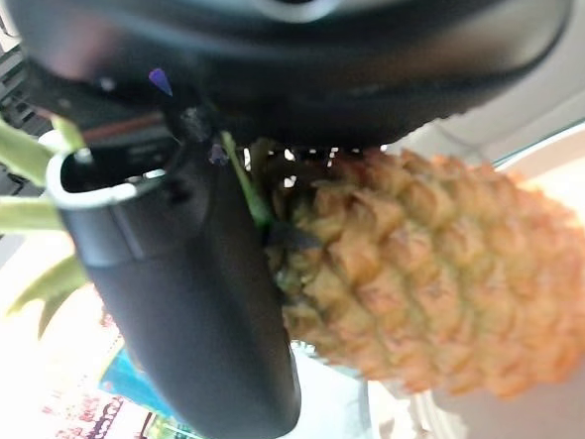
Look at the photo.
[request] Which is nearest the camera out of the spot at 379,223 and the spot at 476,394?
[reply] The spot at 379,223, by the look of it.
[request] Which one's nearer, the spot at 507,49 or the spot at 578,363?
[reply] The spot at 507,49 sits closer.
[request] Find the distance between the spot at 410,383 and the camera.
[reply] It's roughly 104 millimeters from the lens.
